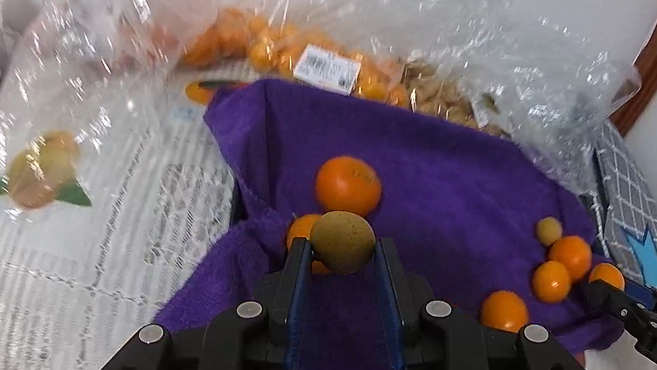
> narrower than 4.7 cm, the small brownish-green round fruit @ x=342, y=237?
Yep.
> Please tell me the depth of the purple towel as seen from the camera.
Approx. 26.0 cm.
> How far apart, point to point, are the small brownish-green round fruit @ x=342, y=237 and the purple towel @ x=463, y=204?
Approx. 17.2 cm.
